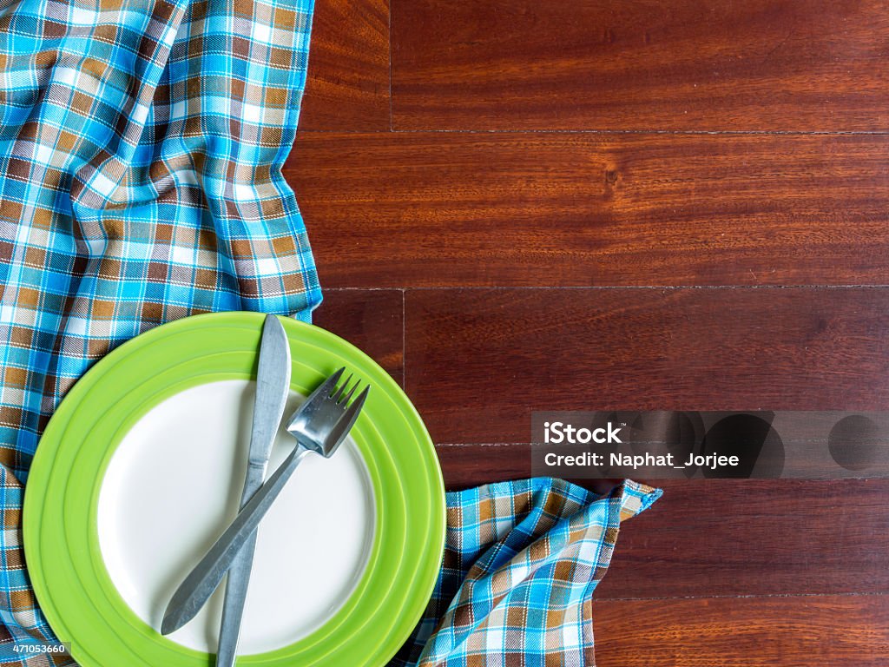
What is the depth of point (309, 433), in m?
0.506
